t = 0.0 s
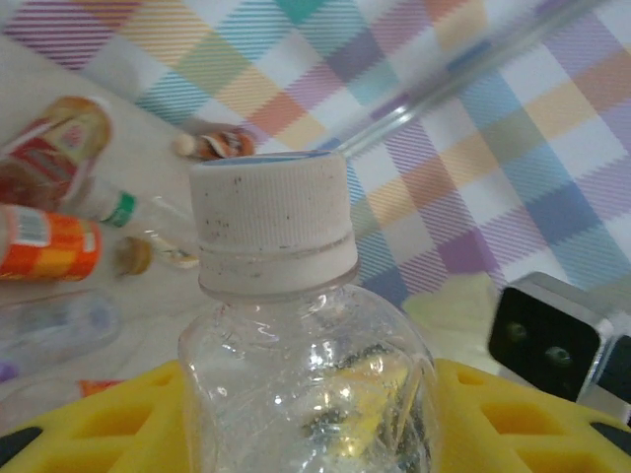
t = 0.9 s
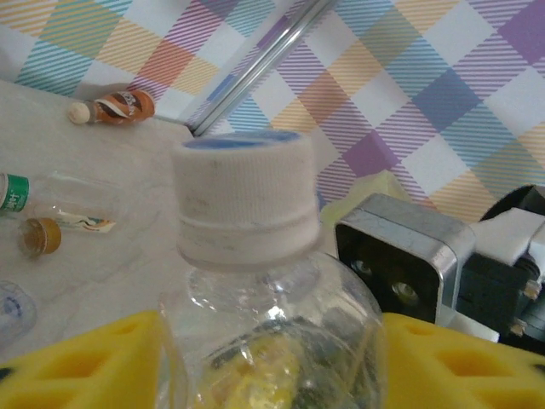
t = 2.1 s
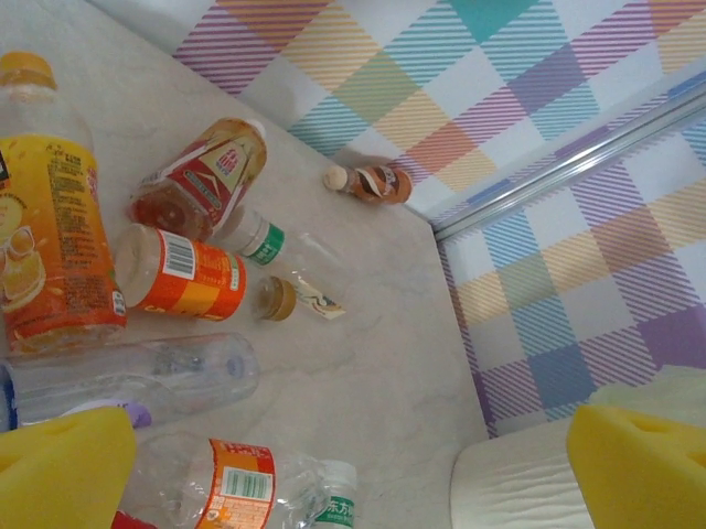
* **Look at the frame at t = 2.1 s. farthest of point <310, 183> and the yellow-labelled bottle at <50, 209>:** point <310, 183>
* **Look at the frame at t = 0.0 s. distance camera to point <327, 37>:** 0.609m
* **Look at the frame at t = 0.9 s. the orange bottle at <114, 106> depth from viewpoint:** 0.571m
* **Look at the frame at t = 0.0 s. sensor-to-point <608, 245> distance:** 0.637m
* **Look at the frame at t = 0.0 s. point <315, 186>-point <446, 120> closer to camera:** point <315, 186>
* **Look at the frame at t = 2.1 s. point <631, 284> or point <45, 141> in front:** point <45, 141>
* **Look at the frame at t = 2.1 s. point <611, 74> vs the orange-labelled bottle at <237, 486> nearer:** the orange-labelled bottle at <237, 486>
